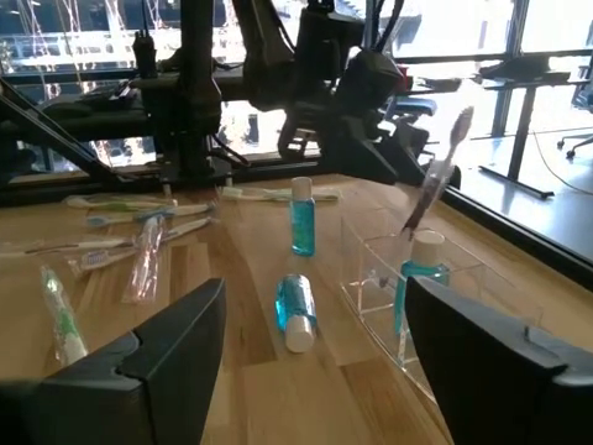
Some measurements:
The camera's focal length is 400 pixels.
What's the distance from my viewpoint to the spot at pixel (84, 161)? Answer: Roughly 0.650 m from the viewpoint.
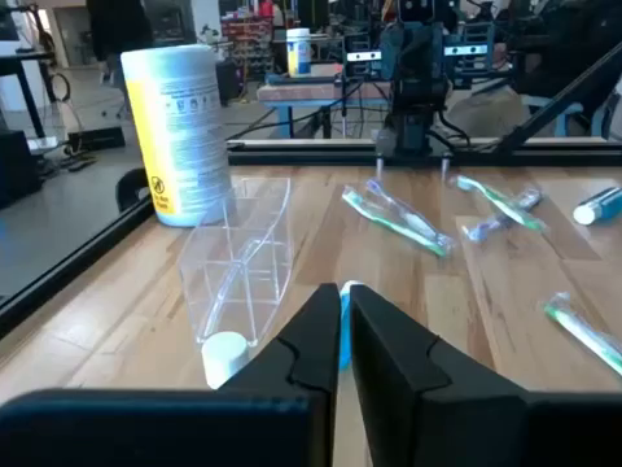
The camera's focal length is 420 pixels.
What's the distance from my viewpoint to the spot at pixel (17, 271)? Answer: Roughly 2.085 m from the viewpoint.
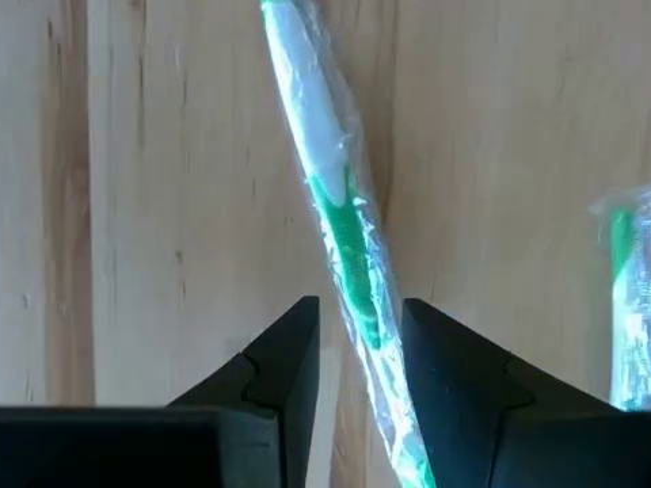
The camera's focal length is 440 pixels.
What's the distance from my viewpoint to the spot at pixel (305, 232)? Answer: Roughly 0.143 m from the viewpoint.
